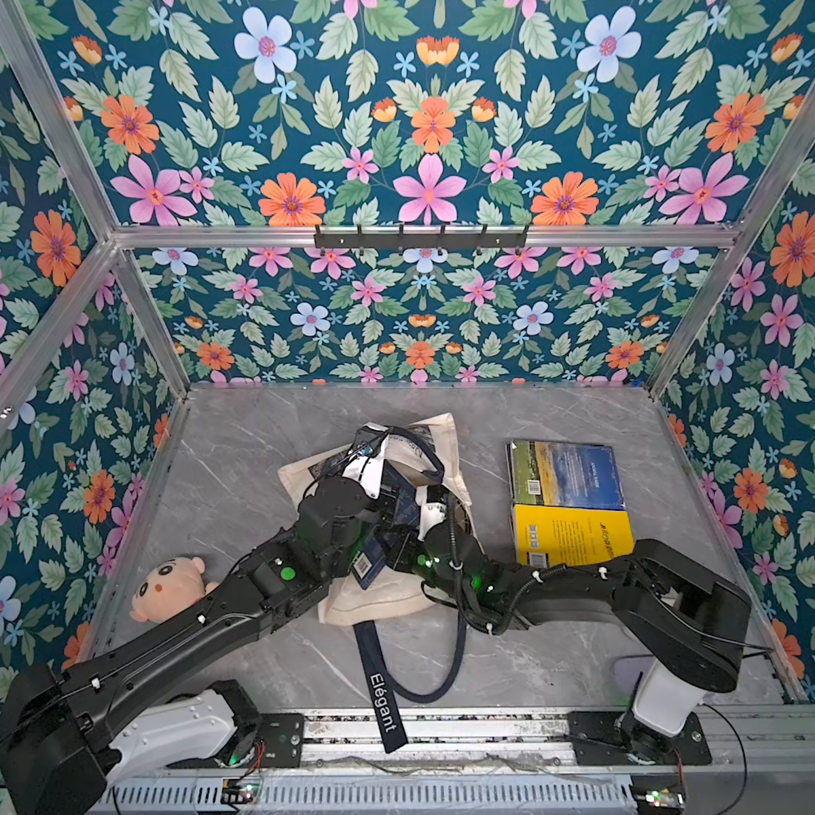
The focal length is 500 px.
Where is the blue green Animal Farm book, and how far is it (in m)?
(541, 471), 0.994 m
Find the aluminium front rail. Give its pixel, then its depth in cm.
(716, 761), 73.6 cm
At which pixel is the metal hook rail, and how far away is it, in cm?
(483, 241), 94.1 cm
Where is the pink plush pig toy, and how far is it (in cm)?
(159, 593), 81.3 cm
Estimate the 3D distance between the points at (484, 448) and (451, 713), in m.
0.533
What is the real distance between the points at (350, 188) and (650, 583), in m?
0.781
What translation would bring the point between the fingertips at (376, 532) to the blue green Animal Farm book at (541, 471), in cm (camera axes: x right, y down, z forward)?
32.5, -9.2, 14.3
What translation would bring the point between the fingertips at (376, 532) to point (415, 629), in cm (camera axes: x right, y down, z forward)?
6.7, 17.1, 1.2
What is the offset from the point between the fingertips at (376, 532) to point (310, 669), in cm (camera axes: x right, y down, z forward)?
-10.8, 22.3, -2.7
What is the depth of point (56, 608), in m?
0.831
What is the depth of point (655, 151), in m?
0.846
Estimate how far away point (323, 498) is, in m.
0.534
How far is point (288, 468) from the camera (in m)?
0.904
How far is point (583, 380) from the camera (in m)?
1.262
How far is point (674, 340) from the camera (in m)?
1.150
